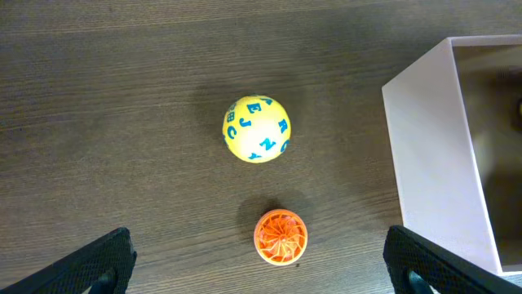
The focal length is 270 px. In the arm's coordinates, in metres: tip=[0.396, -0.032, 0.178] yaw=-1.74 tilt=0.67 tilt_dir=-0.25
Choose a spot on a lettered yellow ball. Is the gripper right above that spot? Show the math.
Lettered yellow ball: at (256, 122)
Where the gripper would land: (249, 217)
Error right in the picture: about 0.003 m
Error up in the picture: about 0.084 m
Picture right, in the arm's axes = (cos(yaw), sin(yaw)) = (cos(-1.74), sin(-1.74)) = (-0.168, -0.986)
Picture up, in the arm's axes = (-sin(yaw), cos(yaw)) = (0.986, -0.168)
Move = error right * picture right + error up * picture up = 0.003 * (-0.168, -0.986) + 0.084 * (0.986, -0.168) = (0.082, -0.017) m
Goal = tip + move = (0.396, -0.032) + (0.082, -0.017) = (0.478, -0.049) m
Length of the move = sqrt(0.082^2 + (-0.017)^2) = 0.084 m
Lined up (within 0.02 m)? 0.084 >= 0.02, so no
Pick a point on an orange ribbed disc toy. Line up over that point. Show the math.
Orange ribbed disc toy: at (280, 233)
Where the gripper would land: (249, 217)
Error right in the picture: about 0.028 m
Error up in the picture: about -0.012 m
Picture right, in the arm's axes = (cos(yaw), sin(yaw)) = (cos(-1.74), sin(-1.74)) = (-0.168, -0.986)
Picture up, in the arm's axes = (-sin(yaw), cos(yaw)) = (0.986, -0.168)
Move = error right * picture right + error up * picture up = 0.028 * (-0.168, -0.986) + (-0.012) * (0.986, -0.168) = (-0.017, -0.026) m
Goal = tip + move = (0.396, -0.032) + (-0.017, -0.026) = (0.379, -0.058) m
Length of the move = sqrt((-0.017)^2 + (-0.026)^2) = 0.031 m
Already lined up (within 0.02 m)? 0.031 >= 0.02, so no
